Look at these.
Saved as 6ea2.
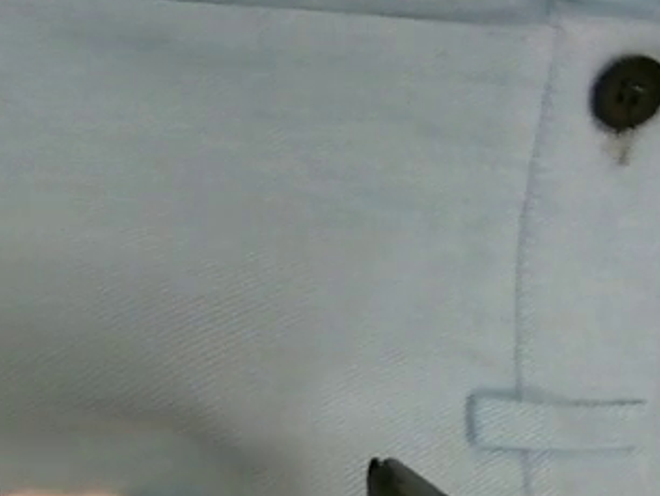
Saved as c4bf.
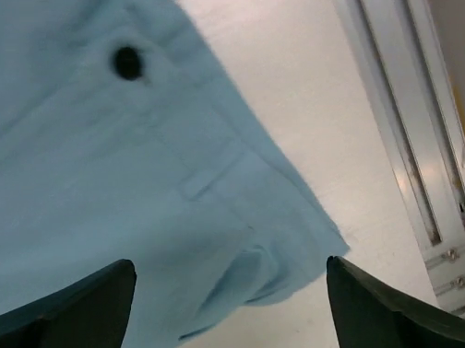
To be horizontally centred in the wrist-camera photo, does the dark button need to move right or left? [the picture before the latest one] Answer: left
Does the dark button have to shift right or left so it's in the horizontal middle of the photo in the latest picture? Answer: right
